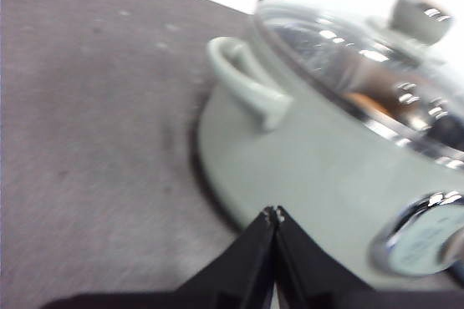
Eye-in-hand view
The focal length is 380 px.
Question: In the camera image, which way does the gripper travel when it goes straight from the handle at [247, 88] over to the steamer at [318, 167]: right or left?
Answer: right

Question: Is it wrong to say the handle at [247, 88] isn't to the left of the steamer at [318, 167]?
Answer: yes

